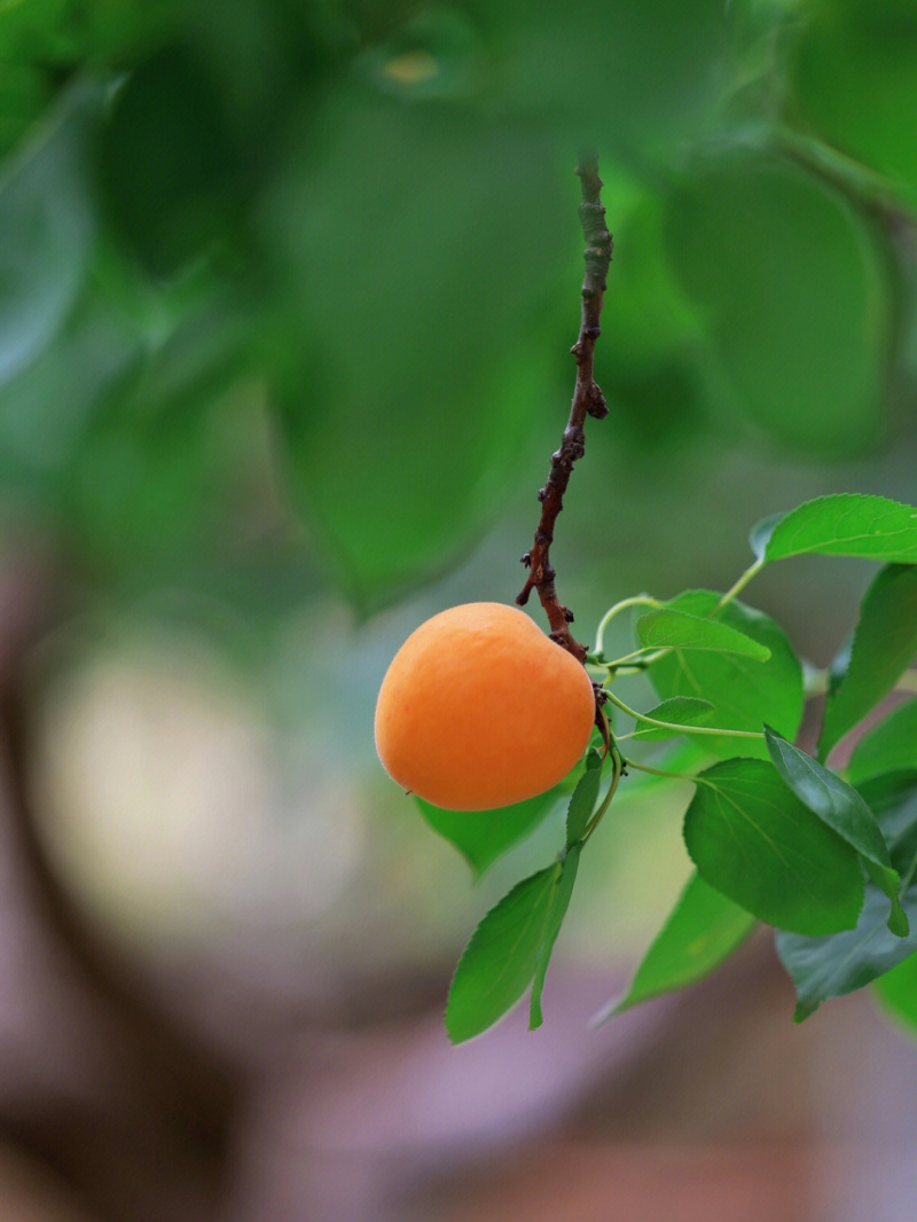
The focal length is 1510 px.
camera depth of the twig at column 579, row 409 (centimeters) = 30.2
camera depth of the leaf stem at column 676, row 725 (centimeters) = 30.4
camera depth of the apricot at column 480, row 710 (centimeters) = 29.2
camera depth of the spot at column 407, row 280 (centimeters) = 27.0
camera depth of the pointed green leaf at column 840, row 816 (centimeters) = 27.7
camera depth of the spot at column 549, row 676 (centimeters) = 29.2
